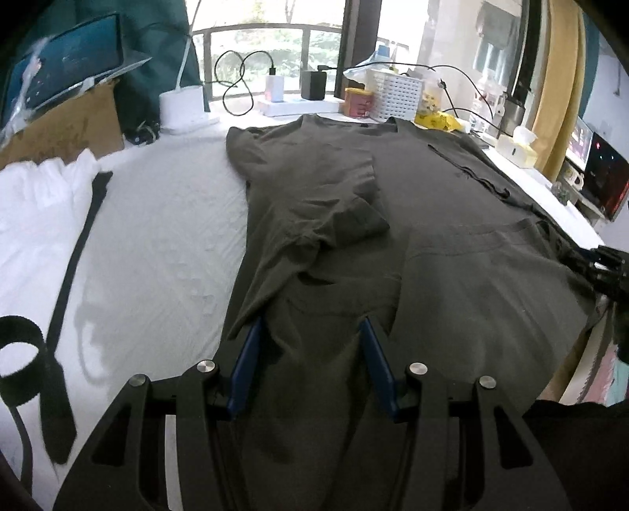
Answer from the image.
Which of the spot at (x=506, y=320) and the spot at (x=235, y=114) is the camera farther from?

The spot at (x=235, y=114)

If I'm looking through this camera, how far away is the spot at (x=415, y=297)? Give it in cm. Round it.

13 centimeters

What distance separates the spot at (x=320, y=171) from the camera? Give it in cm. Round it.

23 centimeters

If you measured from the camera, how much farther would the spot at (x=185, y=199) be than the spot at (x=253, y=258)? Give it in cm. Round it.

5 centimeters

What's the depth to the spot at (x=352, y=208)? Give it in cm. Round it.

17 centimeters

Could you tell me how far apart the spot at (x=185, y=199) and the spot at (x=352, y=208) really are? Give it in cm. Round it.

15 centimeters

